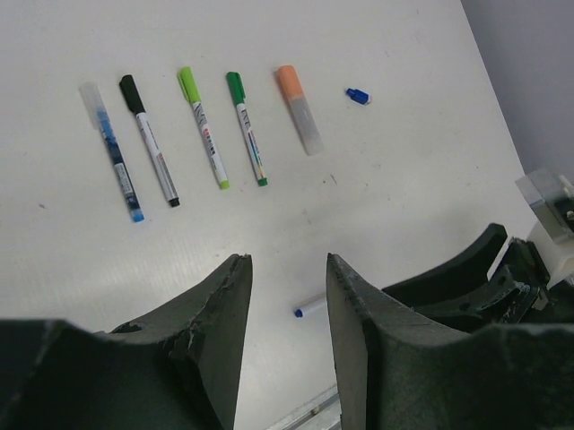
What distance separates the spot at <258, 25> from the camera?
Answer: 456 mm
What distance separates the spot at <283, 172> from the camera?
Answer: 428 mm
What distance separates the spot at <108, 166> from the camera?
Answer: 333 mm
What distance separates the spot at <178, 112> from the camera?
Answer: 378 mm
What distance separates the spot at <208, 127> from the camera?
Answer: 382 mm
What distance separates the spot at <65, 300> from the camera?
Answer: 295 mm
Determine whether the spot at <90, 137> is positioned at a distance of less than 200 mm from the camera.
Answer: nope
